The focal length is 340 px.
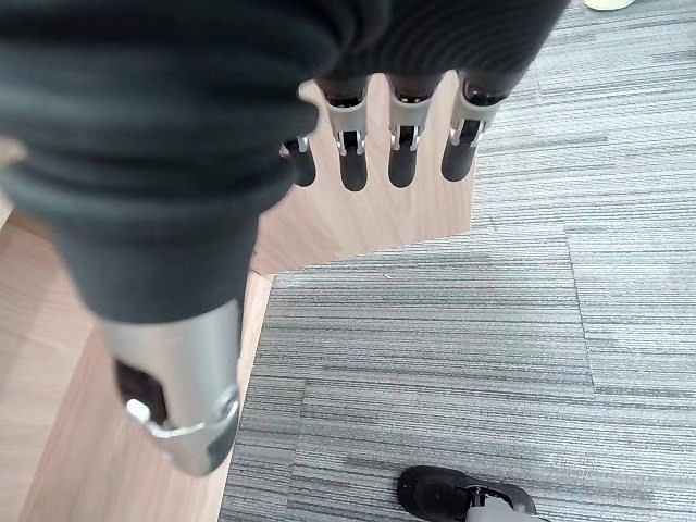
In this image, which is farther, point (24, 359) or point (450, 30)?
point (24, 359)

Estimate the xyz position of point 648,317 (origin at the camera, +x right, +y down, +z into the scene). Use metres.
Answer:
(0.461, 0.056, 0.499)

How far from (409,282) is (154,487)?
489mm

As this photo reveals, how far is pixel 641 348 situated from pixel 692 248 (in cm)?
19.3

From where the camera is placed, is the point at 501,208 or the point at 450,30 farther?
the point at 501,208

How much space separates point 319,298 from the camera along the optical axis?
2.112 feet

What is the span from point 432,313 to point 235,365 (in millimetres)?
537

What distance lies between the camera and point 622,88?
0.699 metres

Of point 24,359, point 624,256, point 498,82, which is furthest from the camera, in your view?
point 624,256

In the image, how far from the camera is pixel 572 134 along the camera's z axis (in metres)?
0.677

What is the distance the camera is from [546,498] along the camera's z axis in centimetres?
43.9

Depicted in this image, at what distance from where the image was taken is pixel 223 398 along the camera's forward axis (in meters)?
0.075

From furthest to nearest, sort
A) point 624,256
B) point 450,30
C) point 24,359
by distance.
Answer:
point 624,256
point 24,359
point 450,30

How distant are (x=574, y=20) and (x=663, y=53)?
0.219 metres

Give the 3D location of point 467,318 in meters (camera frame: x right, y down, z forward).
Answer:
(0.220, 0.065, 0.560)

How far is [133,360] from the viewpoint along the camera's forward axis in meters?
0.064

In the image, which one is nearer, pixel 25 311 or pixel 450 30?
pixel 450 30

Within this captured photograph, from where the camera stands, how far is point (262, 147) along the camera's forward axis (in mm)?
57

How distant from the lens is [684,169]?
0.587 metres

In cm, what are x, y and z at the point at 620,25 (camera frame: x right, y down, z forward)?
(66.9, -58.6, 78.1)

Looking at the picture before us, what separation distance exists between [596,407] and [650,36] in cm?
84.4

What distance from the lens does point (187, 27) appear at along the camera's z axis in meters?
0.042

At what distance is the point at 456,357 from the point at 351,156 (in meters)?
0.450
